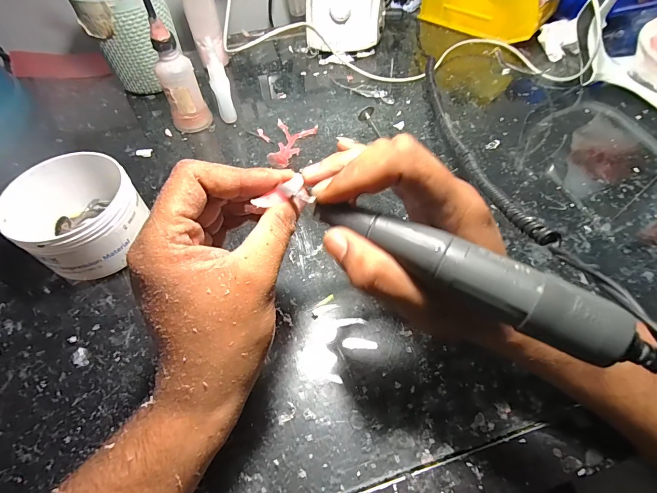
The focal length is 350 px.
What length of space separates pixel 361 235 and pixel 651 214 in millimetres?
320

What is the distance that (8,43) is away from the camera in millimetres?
455

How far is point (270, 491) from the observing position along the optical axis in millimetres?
212

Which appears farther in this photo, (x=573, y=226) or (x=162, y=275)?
(x=573, y=226)

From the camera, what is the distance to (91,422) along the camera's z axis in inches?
9.17

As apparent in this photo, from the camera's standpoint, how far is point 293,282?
0.29 m

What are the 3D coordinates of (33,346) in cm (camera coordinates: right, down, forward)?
(-22.1, 7.5, 26.4)

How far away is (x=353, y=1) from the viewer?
1.498 feet

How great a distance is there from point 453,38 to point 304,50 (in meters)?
0.22

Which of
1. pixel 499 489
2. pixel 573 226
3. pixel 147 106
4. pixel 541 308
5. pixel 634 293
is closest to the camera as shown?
pixel 541 308

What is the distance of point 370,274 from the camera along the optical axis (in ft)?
0.53

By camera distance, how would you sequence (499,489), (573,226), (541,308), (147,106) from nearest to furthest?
(541,308) < (499,489) < (573,226) < (147,106)

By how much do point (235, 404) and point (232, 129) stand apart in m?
0.32

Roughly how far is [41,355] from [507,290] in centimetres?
31.4

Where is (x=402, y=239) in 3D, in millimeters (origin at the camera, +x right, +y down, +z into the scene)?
(35, -3, 165)

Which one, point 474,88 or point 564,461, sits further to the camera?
point 474,88

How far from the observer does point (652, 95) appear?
39.2 cm

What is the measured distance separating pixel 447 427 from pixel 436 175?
0.17m

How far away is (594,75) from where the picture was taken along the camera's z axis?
1.373 feet

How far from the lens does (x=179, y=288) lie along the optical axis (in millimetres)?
162

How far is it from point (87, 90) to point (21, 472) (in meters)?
0.43

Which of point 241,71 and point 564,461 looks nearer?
point 564,461

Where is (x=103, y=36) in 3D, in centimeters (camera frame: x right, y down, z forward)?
(-24.4, -22.7, 38.1)
